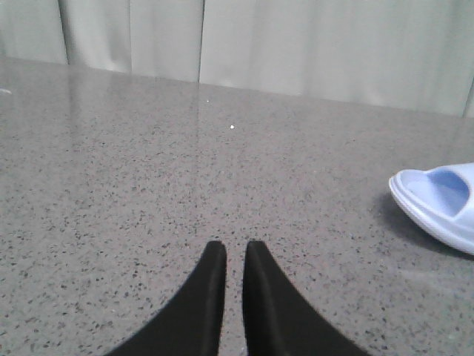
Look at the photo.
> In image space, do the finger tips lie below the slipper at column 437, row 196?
Yes.
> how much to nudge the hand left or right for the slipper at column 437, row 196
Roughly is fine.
To line the gripper up with the slipper at column 437, row 196, it needs to move 165mm to the right.
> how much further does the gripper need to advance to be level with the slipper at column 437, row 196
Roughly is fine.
In the pointing direction, the distance still to close between the jaws and the slipper at column 437, row 196 is 171mm.
